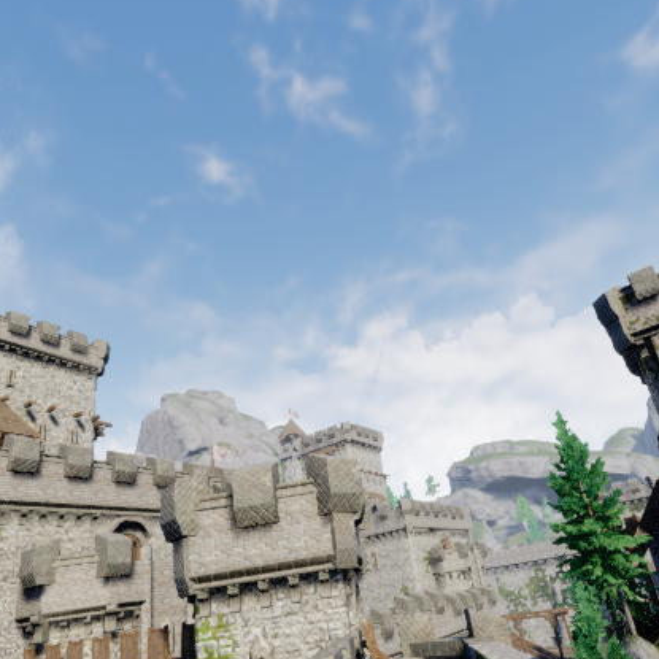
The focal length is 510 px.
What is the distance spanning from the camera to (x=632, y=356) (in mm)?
30486

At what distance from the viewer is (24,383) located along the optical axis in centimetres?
4319

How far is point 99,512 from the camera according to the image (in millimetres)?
30411

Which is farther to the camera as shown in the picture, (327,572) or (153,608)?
(153,608)

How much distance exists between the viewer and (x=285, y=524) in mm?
16258

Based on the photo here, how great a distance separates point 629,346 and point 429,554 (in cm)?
4465

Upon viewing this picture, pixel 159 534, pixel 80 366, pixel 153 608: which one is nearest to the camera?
pixel 153 608

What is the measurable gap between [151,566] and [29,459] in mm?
8915

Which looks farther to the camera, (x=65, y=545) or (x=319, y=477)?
(x=65, y=545)

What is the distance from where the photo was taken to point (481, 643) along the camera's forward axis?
14776 millimetres

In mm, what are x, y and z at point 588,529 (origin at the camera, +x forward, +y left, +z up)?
(26294, -14413, -11195)

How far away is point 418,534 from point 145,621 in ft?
150

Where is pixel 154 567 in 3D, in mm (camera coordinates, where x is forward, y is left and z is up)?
(27538, 9790, -13533)

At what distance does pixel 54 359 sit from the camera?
45842mm

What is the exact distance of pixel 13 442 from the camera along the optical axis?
27.9 meters

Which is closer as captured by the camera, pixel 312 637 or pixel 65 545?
pixel 312 637

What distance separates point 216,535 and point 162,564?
14558 mm

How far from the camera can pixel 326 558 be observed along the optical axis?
1558 cm

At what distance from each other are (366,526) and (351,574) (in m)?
5.03

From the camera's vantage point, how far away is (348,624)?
49.6 feet

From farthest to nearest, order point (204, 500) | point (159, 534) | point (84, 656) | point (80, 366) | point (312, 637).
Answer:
point (80, 366) > point (159, 534) > point (84, 656) > point (204, 500) > point (312, 637)

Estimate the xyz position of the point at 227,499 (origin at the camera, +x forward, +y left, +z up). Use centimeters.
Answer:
(1696, 345, -591)

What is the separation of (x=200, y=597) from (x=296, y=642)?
11.1 feet
